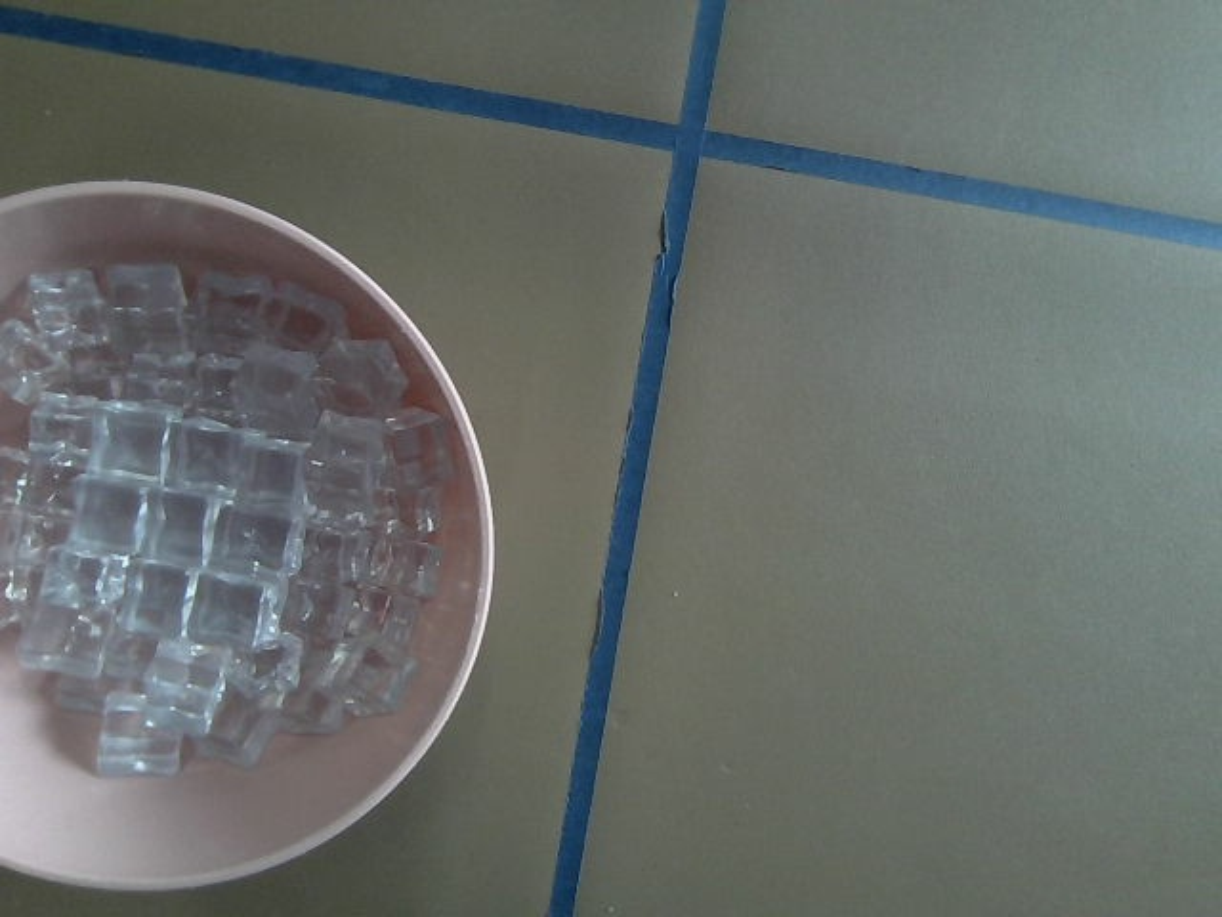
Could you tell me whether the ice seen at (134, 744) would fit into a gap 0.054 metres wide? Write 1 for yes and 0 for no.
1
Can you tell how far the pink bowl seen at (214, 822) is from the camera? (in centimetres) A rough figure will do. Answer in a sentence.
Relative to the camera, the pink bowl seen at (214, 822) sits at a depth of 28 centimetres.
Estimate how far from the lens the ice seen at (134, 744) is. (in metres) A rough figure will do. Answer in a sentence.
The depth of the ice seen at (134, 744) is 0.30 metres.
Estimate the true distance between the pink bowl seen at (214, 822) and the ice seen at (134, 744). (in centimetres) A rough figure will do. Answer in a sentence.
Between the pink bowl seen at (214, 822) and the ice seen at (134, 744), the distance is 4 centimetres.
